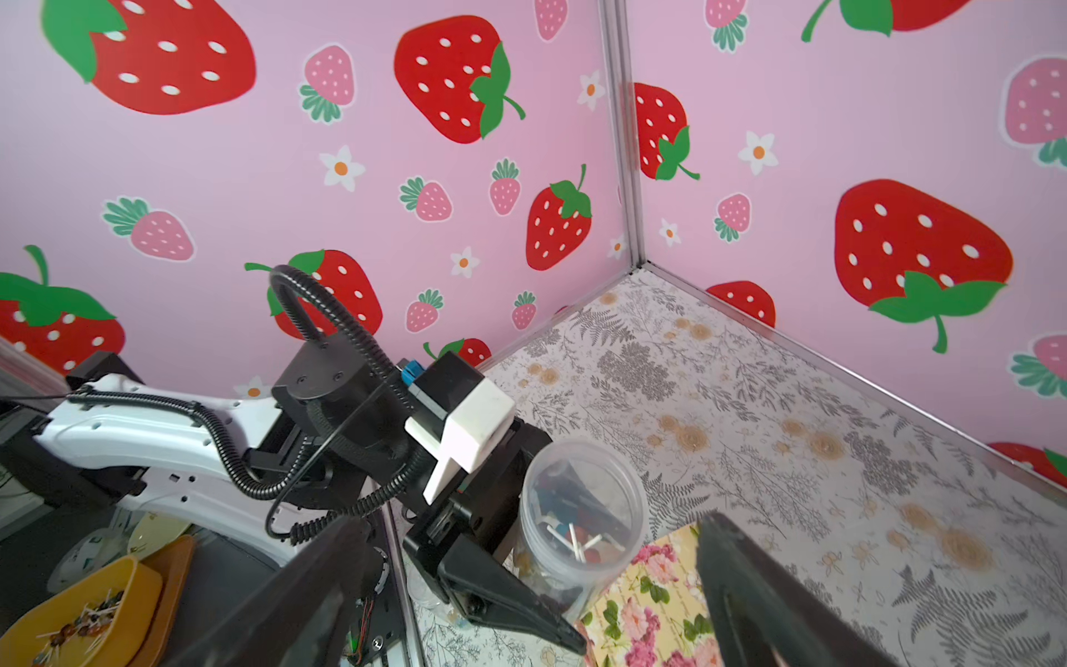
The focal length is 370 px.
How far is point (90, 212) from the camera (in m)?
0.479
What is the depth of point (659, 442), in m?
0.598
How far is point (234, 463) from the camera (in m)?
0.272
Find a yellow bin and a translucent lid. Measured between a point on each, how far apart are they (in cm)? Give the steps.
Yellow bin: pixel (128, 577), depth ≈ 64.2 cm
Translucent lid: pixel (564, 522), depth ≈ 18.0 cm
Gap in the image plane ≈ 77.4 cm
Depth gap = 64.2 - 18.0 = 46.2 cm
Total distance = sqrt(gap in the image plane^2 + depth gap^2) = sqrt(77.4^2 + 46.2^2) = 90.1 cm
